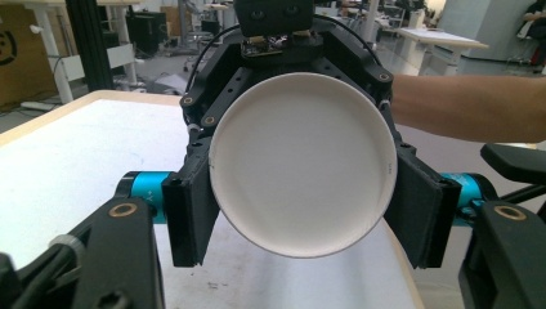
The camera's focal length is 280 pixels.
Estimate, in the real 3D scene, the distance from the surface at (353, 236) to the surface at (442, 101). Measure in m.
0.263
depth from camera for the surface at (401, 17)
Measure in m.
3.929
the surface at (367, 245) or the surface at (321, 155) nearer to camera
surface at (321, 155)
Order the surface at (353, 236) and the surface at (442, 101) by distance to the camera: which is closest?
surface at (353, 236)
Q: distance between the surface at (321, 155) and the surface at (401, 17)? Measure in m.
4.667
How far away from the viewer does the surface at (412, 252) sit? Measure in m.
0.078
